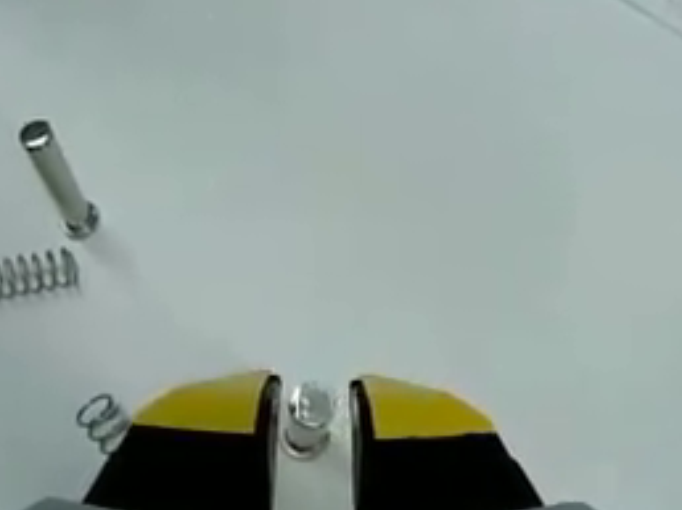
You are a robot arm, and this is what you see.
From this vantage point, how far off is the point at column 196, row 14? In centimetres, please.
27.8 cm
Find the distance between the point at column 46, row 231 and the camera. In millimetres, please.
210 mm
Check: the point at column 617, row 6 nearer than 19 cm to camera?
no
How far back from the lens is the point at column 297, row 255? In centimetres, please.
21.9 cm
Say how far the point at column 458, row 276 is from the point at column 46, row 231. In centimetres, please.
16.9 cm
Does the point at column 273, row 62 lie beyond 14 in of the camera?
no
